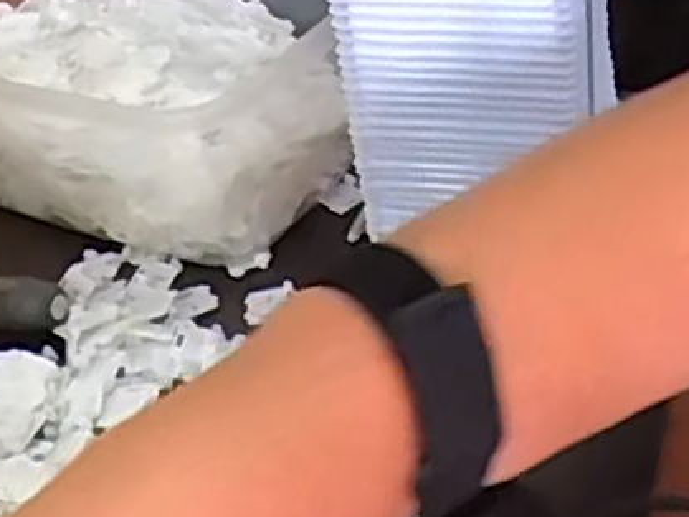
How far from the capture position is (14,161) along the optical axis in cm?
51.4

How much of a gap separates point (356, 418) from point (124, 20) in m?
0.363

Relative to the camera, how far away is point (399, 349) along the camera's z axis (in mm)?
246

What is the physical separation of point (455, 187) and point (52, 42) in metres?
0.227

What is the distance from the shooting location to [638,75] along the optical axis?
1226mm

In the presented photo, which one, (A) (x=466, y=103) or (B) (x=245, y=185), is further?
(B) (x=245, y=185)

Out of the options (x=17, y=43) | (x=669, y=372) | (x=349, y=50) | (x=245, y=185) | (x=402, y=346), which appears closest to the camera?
(x=402, y=346)

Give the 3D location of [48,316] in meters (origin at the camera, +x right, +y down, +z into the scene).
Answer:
(-0.125, 0.024, 0.474)

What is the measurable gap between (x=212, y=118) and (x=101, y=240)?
9.2 cm

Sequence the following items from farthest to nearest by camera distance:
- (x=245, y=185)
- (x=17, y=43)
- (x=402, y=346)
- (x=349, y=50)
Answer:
(x=17, y=43), (x=245, y=185), (x=349, y=50), (x=402, y=346)

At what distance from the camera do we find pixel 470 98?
423mm

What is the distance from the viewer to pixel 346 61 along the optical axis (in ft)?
1.407

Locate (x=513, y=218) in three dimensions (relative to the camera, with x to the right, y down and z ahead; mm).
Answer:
(44, -10, 270)

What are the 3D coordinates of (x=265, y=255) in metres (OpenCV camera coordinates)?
(-0.036, -0.002, 0.491)

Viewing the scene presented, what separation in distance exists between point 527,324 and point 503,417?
0.081 ft

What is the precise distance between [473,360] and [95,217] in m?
0.302

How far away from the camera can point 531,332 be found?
251 mm

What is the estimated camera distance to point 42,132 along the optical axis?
0.489 meters

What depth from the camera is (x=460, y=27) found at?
402 millimetres

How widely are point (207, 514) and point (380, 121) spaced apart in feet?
0.800

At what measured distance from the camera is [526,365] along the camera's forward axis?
9.97 inches

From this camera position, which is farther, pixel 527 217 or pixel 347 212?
pixel 347 212

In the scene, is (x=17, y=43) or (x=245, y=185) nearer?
(x=245, y=185)
